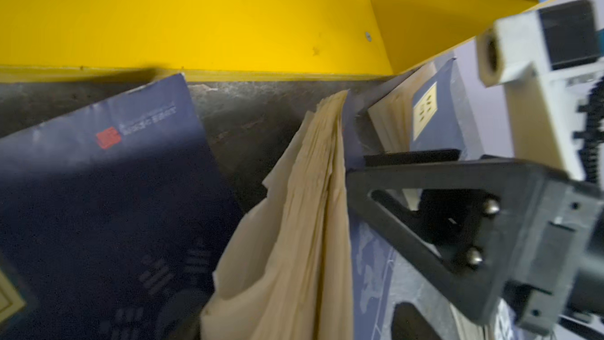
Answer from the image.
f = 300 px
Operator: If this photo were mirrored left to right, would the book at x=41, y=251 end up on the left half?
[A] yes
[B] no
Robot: B
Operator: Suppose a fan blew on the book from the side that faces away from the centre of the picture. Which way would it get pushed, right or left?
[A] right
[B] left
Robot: A
